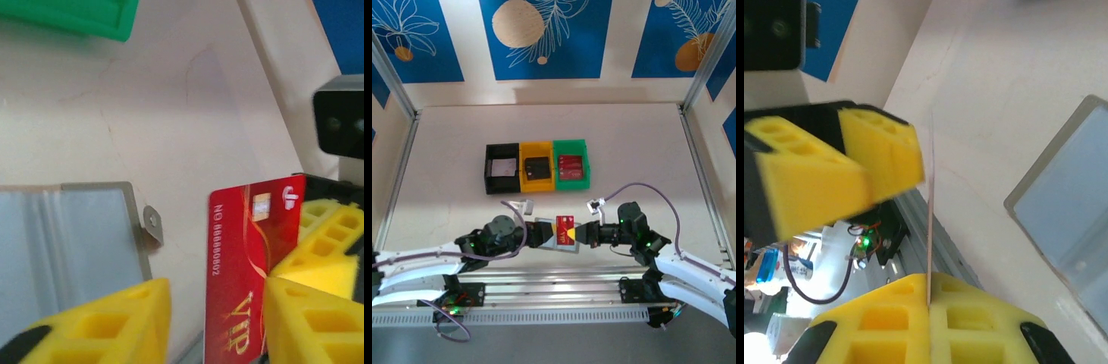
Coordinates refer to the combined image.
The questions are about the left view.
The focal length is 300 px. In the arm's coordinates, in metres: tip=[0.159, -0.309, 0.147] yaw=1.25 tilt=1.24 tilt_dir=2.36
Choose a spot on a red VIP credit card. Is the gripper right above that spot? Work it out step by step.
Red VIP credit card: at (246, 265)
Going straight down, the gripper lands at: (28, 324)
Error right in the picture ≈ 0.023 m
Error up in the picture ≈ 0.015 m
Picture right, in the arm's axes = (cos(yaw), sin(yaw)) = (cos(1.25), sin(1.25)) = (0.315, 0.949)
Picture up, in the arm's axes = (-sin(yaw), cos(yaw)) = (-0.949, 0.315)
Move = error right × picture right + error up × picture up = 0.023 × (0.315, 0.949) + 0.015 × (-0.949, 0.315) = (-0.007, 0.027) m
New position = tip + move = (0.159, -0.309) + (-0.007, 0.027) = (0.152, -0.282) m
Length of the move = √((-0.007)² + 0.027²) = 0.028 m
Lined up (within 0.02 m)? 0.028 ≥ 0.02, so no
